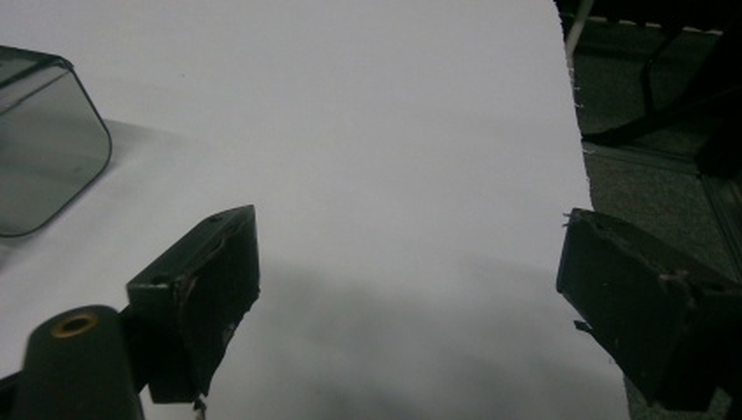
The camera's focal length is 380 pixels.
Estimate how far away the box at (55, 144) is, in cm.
14.9
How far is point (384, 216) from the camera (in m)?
0.161
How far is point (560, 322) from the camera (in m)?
0.130
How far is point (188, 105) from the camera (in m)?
0.214
